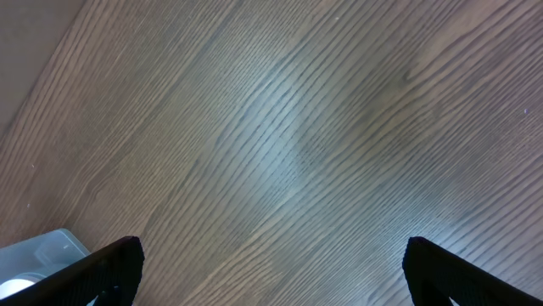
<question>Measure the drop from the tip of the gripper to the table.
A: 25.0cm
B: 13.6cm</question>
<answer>A</answer>
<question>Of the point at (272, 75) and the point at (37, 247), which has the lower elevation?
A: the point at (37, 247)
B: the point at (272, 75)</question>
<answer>B</answer>
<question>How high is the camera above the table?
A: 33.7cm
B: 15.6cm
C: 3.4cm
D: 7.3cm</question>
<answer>A</answer>
